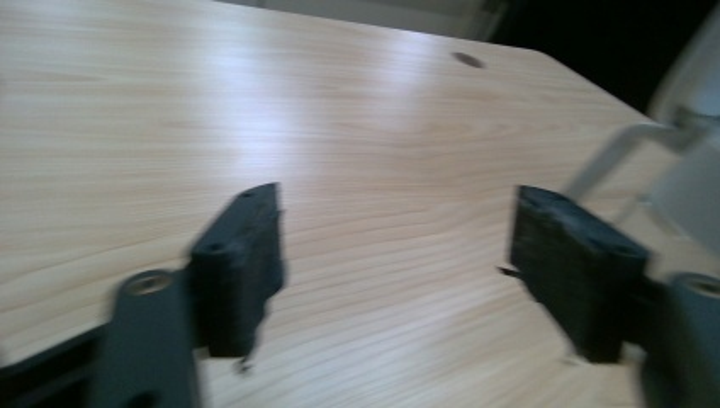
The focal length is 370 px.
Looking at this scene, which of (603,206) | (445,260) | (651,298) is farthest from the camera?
(603,206)

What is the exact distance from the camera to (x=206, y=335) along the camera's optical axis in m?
0.074

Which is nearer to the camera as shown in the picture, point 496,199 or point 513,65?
point 496,199

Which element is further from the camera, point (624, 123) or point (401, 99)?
point (624, 123)

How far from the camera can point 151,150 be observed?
203mm

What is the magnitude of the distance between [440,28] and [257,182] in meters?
1.827

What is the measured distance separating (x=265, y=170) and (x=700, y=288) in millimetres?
195

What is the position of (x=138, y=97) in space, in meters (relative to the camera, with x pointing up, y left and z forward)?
(0.068, 0.142, 0.235)

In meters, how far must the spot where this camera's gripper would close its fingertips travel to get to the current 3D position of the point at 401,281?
0.078

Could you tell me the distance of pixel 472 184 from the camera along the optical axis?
0.271 m

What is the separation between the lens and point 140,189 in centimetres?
18.1

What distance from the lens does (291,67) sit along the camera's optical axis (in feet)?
1.084

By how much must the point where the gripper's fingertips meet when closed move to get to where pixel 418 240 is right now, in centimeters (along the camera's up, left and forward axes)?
(-1.3, -2.4, 9.7)

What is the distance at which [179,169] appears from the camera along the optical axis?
199 millimetres

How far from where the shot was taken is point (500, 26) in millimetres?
1471

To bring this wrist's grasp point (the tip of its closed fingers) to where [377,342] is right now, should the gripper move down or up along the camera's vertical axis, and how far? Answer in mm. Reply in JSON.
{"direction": "down", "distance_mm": 51}

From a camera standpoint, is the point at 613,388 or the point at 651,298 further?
the point at 613,388

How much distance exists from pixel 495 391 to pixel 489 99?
33.8 centimetres

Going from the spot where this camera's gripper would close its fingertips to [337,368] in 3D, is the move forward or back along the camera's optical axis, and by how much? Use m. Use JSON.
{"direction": "forward", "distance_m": 0.030}

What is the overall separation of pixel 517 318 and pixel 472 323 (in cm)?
2.8

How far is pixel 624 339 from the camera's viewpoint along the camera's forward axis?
7.2 centimetres

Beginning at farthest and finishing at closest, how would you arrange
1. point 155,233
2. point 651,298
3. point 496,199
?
point 496,199, point 155,233, point 651,298

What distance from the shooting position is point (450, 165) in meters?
0.281

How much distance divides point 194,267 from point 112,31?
1.004 ft

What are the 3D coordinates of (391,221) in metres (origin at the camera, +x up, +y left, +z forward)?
(-0.010, -0.018, 0.216)

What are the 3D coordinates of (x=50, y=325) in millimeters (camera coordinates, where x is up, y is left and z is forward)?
(-42, 107, 127)

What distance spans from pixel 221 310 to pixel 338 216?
0.135 metres
